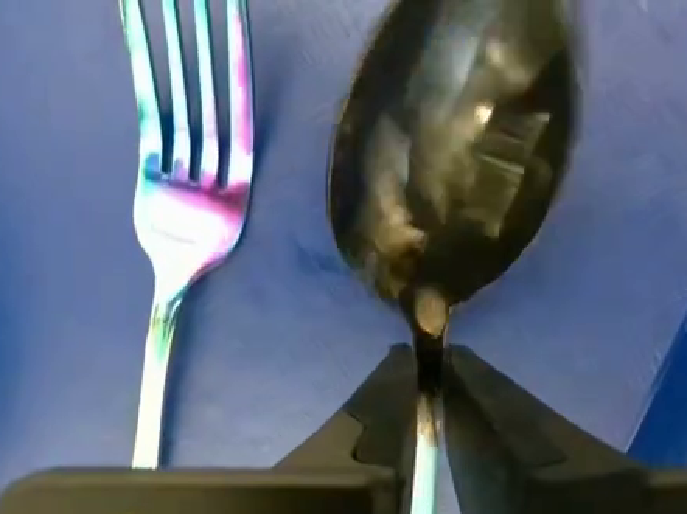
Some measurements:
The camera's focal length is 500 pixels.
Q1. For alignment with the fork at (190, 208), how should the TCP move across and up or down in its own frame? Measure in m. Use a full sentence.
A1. The sideways and vertical offset from the gripper's axis to the fork at (190, 208) is 0.052 m left and 0.032 m up.

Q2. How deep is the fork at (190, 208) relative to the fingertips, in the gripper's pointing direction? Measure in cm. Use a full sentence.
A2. Projected onto the approach axis, the distance from the fingertips to the fork at (190, 208) comes to 1.4 cm.

